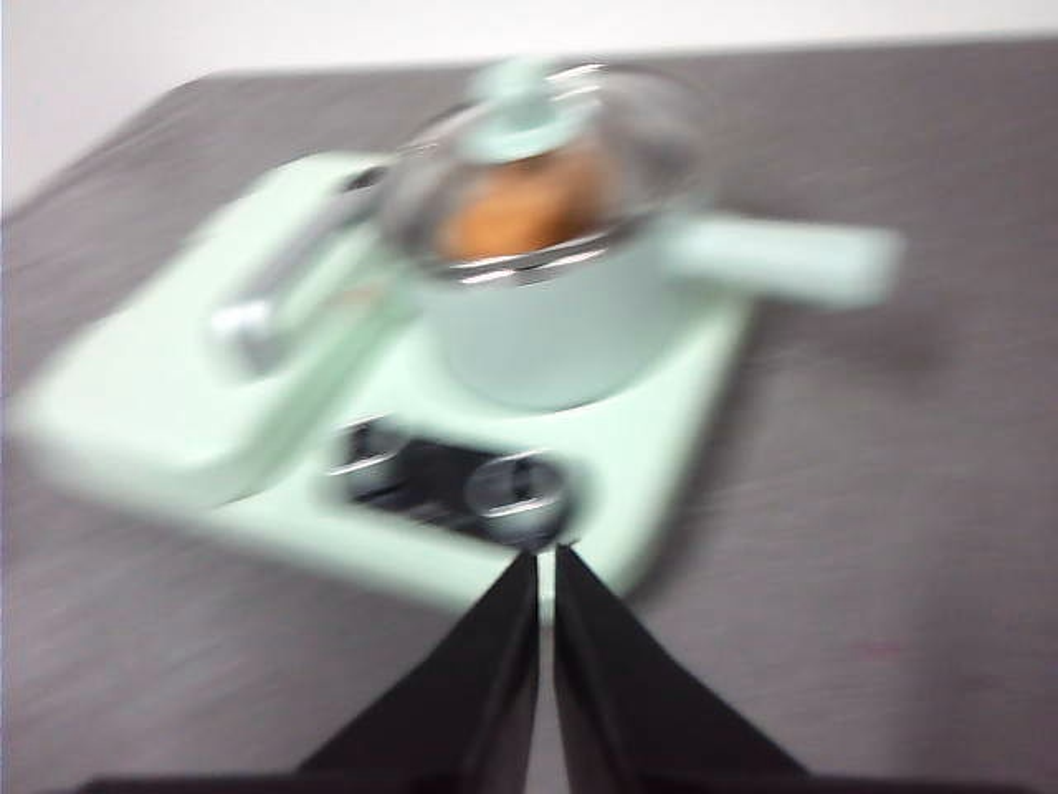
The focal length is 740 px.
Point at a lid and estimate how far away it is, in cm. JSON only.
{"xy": [556, 157], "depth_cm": 34.8}
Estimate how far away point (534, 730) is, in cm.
31.6
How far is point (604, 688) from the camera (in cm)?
8.0
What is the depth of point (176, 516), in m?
0.451
